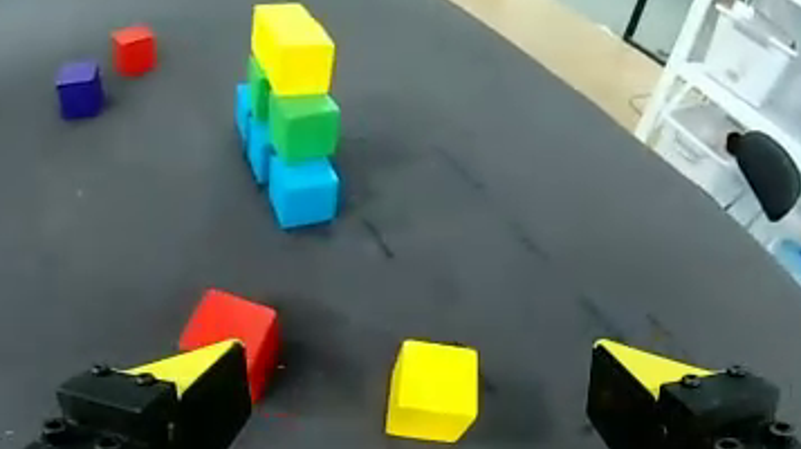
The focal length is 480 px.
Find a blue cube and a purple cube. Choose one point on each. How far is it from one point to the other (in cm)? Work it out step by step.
Blue cube: pixel (304, 187), depth ~ 23.6 cm
Purple cube: pixel (79, 84), depth ~ 25.8 cm
Offset across the image ~ 19.5 cm
Depth offset = 25.8 - 23.6 = 2.2 cm
Total distance = sqrt(offset across the image**2 + depth offset**2) = sqrt(19.5**2 + 2.2**2) = 19.6 cm
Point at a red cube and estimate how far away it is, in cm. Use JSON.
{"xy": [225, 315], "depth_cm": 16.5}
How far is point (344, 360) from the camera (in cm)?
19.5
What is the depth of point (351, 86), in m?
0.384
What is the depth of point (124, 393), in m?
0.061
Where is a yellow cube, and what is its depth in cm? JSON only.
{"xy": [434, 376], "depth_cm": 16.7}
